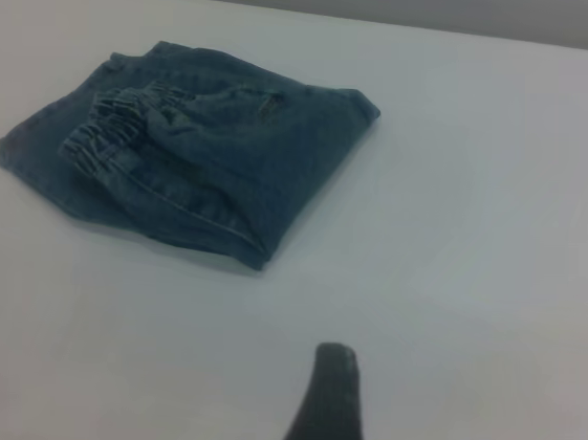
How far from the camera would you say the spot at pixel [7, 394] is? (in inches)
About 18.0 inches.

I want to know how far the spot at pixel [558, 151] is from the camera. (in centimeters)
About 60.1 centimeters.

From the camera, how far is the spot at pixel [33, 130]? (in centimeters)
About 63.3 centimeters.

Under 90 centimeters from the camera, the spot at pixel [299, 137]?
Yep.

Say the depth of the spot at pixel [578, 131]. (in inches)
About 24.3 inches.

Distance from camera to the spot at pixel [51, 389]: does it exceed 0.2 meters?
Yep.

